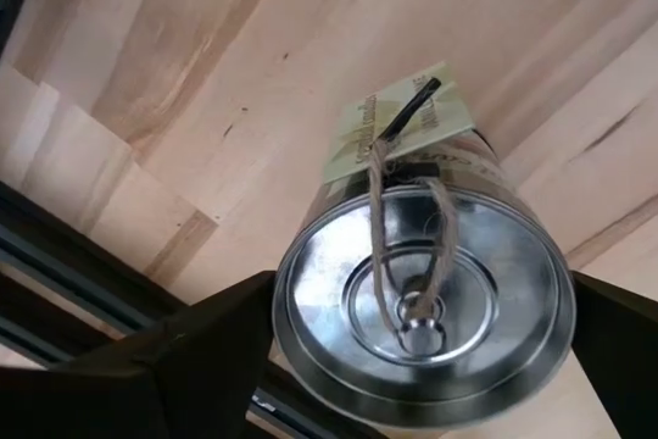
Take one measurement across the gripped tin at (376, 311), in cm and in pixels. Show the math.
Real size ≈ 7.3 cm
Edges: (280, 348), (555, 245)
Size in pixels = √((555 - 280)² + (348 - 245)²) = 294 px
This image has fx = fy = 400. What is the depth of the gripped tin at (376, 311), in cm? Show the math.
Depth = focal length · real size / size in pixels = 400 · 7.3 / 294 = 9.9 cm
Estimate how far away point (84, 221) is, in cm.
19.3
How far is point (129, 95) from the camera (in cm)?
16.4
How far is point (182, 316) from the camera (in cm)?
7.7
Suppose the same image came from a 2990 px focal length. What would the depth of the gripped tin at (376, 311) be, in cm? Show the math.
Depth = focal length · real size / size in pixels = 2990 · 7.3 / 294 = 74.2 cm
